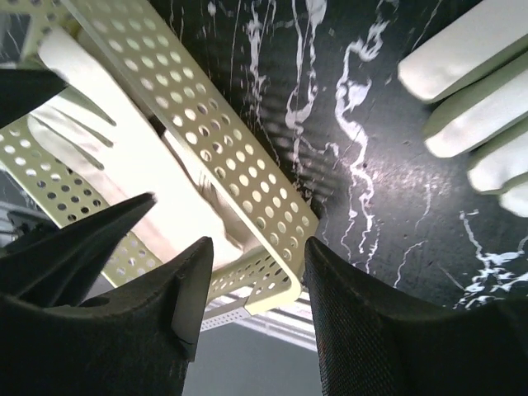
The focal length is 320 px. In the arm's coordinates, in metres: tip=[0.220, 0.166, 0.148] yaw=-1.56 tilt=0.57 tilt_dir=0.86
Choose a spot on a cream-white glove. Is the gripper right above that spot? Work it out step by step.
Cream-white glove: at (483, 119)
Spot straight below the gripper: (334, 154)
Offset right in the picture ≈ 0.087 m
Offset up in the picture ≈ 0.043 m
Picture right, in the arm's axes = (cos(yaw), sin(yaw)) = (cos(-1.56), sin(-1.56)) = (0.011, -1.000)
Picture up, in the arm's axes = (-sin(yaw), cos(yaw)) = (1.000, 0.011)
Move = offset right × picture right + offset up × picture up = 0.087 × (0.011, -1.000) + 0.043 × (1.000, 0.011) = (0.044, -0.087) m
Target = tip + move = (0.220, 0.166) + (0.044, -0.087) = (0.264, 0.079) m
Distance to move = √(0.044² + (-0.087)²) = 0.097 m
Lined up (within 0.02 m)? 0.097 ≥ 0.02, so no
